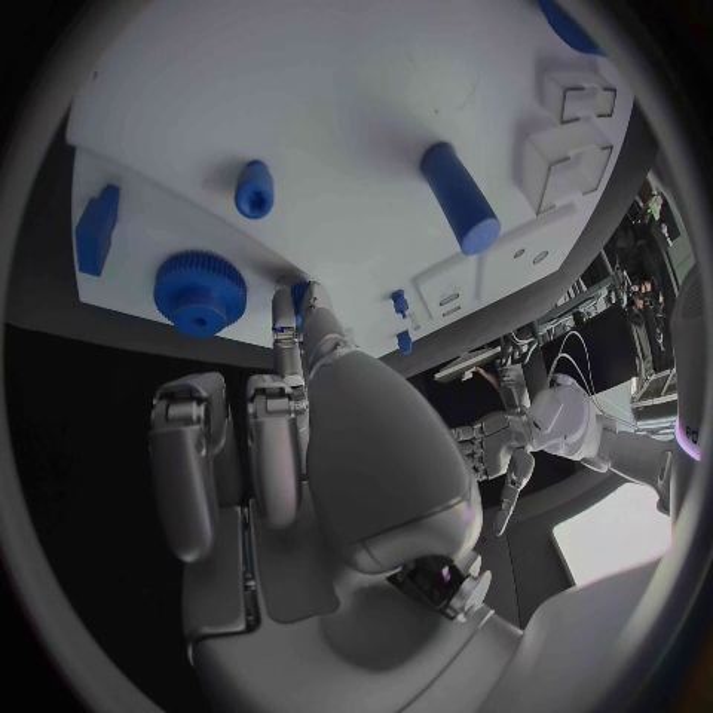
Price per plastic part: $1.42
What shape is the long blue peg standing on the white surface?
A cylinder.
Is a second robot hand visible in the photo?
Yes, on the right.
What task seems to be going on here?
A robot hand is picking up or placing a small blue part on a white board.
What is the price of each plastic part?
Each plastic part costs $1.42.
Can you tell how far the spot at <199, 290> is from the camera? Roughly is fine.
Approx. 10 centimetres.
